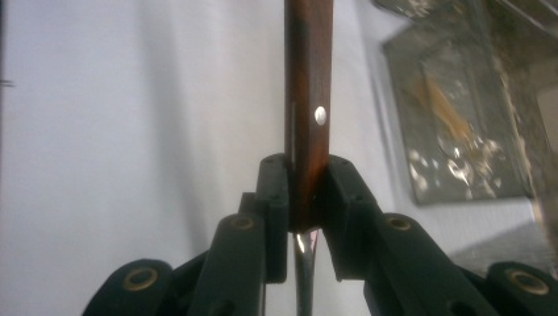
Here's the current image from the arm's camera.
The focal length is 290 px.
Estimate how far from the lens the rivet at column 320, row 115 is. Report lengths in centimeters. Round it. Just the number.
8
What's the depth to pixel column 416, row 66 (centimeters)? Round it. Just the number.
23
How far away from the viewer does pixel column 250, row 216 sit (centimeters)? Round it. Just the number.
7
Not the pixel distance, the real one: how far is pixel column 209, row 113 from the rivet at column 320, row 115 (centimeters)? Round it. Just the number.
9
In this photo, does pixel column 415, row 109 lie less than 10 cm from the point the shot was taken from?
No.
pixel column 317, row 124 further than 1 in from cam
Yes.
